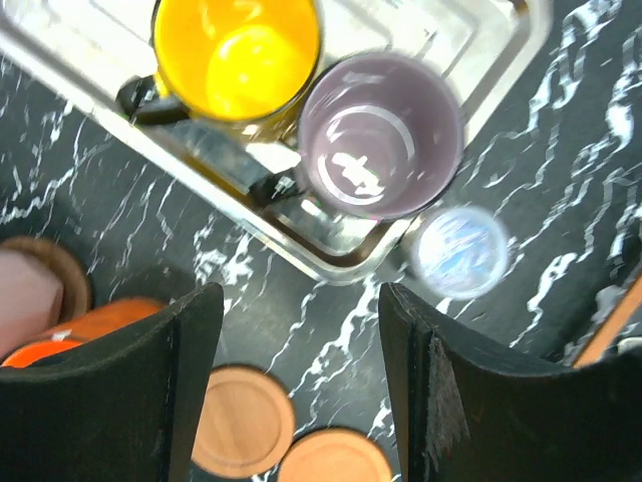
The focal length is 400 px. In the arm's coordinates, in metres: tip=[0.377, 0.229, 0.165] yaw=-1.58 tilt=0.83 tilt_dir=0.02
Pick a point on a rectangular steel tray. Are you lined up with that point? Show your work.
Rectangular steel tray: pixel (81, 47)
Where the gripper would land if it went straight down: (311, 257)
Offset right in the picture ≈ -0.165 m
Offset up in the picture ≈ 0.151 m
Picture right, in the arm's axes = (cos(yaw), sin(yaw)) = (cos(-1.58), sin(-1.58)) = (-0.009, -1.000)
Picture up, in the arm's axes = (-sin(yaw), cos(yaw)) = (1.000, -0.009)
Move = offset right × picture right + offset up × picture up = -0.165 × (-0.009, -1.000) + 0.151 × (1.000, -0.009) = (0.152, 0.164) m
Target = tip + move = (0.377, 0.229) + (0.152, 0.164) = (0.529, 0.393) m
Distance to move = √(0.152² + 0.164²) = 0.224 m
Lined up (within 0.02 m)? 0.224 ≥ 0.02, so no
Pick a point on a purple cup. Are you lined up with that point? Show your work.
Purple cup: pixel (379, 135)
Where the gripper would land if it went straight down: (311, 257)
Offset right in the picture ≈ 0.048 m
Offset up in the picture ≈ 0.086 m
Picture right, in the arm's axes = (cos(yaw), sin(yaw)) = (cos(-1.58), sin(-1.58)) = (-0.009, -1.000)
Picture up, in the arm's axes = (-sin(yaw), cos(yaw)) = (1.000, -0.009)
Move = offset right × picture right + offset up × picture up = 0.048 × (-0.009, -1.000) + 0.086 × (1.000, -0.009) = (0.086, -0.049) m
Target = tip + move = (0.377, 0.229) + (0.086, -0.049) = (0.463, 0.180) m
Distance to move = √(0.086² + (-0.049)²) = 0.099 m
Lined up (within 0.02 m)? 0.099 ≥ 0.02, so no
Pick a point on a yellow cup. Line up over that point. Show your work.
Yellow cup: pixel (239, 59)
Where the gripper would land if it went straight down: (311, 257)
Offset right in the picture ≈ -0.050 m
Offset up in the picture ≈ 0.138 m
Picture right, in the arm's axes = (cos(yaw), sin(yaw)) = (cos(-1.58), sin(-1.58)) = (-0.009, -1.000)
Picture up, in the arm's axes = (-sin(yaw), cos(yaw)) = (1.000, -0.009)
Move = offset right × picture right + offset up × picture up = -0.050 × (-0.009, -1.000) + 0.138 × (1.000, -0.009) = (0.138, 0.049) m
Target = tip + move = (0.377, 0.229) + (0.138, 0.049) = (0.515, 0.278) m
Distance to move = √(0.138² + 0.049²) = 0.146 m
Lined up already (within 0.02 m)? 0.146 ≥ 0.02, so no
